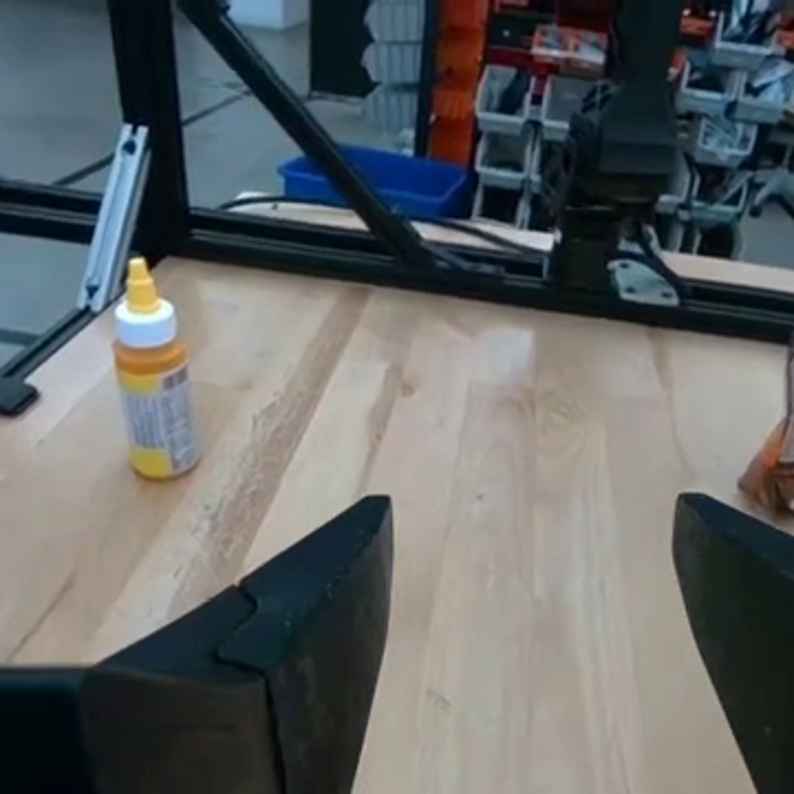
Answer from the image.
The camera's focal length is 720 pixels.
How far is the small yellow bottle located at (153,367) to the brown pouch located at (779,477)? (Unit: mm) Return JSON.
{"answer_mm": 338}
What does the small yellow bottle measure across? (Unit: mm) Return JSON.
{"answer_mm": 32}
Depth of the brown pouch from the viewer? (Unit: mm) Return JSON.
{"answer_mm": 398}
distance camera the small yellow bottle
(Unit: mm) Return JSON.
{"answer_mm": 347}
